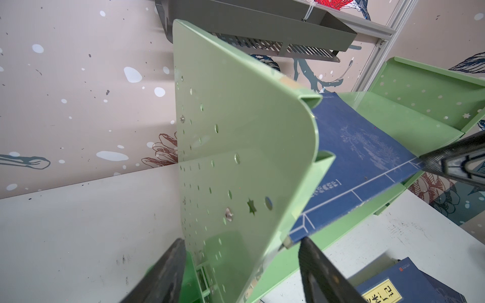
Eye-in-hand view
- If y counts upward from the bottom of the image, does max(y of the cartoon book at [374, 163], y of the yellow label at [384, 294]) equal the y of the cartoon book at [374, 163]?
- Yes
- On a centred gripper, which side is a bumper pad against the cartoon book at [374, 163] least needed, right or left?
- Left
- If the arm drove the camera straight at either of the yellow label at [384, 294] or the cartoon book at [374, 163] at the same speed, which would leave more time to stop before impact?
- The yellow label
